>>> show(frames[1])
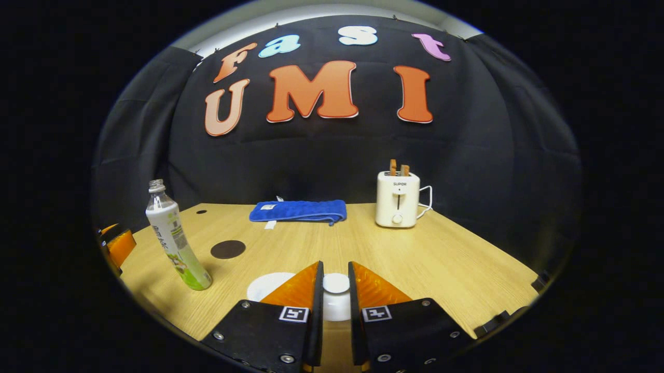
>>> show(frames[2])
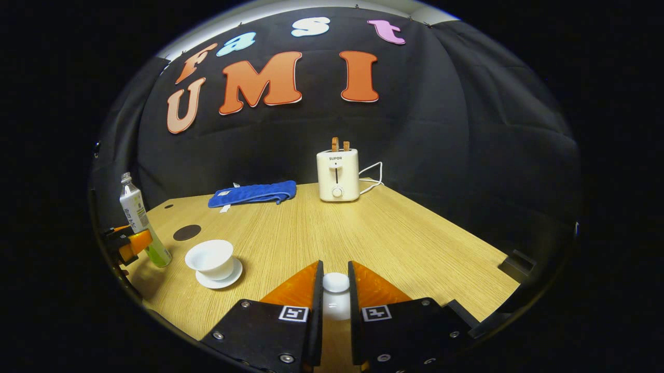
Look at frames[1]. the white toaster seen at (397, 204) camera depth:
439 millimeters
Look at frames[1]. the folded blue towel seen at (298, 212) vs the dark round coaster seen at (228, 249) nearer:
The dark round coaster
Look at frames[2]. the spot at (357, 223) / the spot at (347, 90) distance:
598 millimeters
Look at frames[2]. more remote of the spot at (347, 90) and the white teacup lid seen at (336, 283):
The spot at (347, 90)
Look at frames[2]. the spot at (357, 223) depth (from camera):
365 millimeters
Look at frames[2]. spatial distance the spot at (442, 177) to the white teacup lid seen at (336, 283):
693 millimeters
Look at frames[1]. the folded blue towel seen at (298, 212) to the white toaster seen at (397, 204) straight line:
319 millimeters
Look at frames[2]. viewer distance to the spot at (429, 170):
629 millimeters
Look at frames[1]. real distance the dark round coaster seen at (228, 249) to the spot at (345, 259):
284 millimeters
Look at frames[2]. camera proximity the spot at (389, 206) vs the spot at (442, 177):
The spot at (389, 206)
